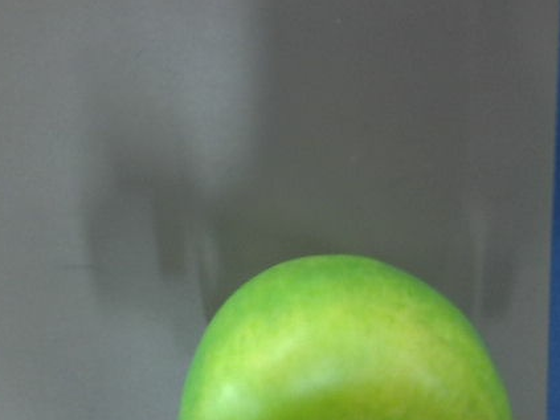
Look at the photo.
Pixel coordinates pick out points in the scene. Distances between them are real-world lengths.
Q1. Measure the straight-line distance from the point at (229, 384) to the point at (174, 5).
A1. 9.6 centimetres

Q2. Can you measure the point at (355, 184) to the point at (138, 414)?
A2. 10.1 centimetres

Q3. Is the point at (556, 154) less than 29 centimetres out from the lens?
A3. Yes

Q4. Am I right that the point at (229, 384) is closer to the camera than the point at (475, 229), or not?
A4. Yes

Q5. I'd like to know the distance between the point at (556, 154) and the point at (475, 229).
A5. 3.0 centimetres

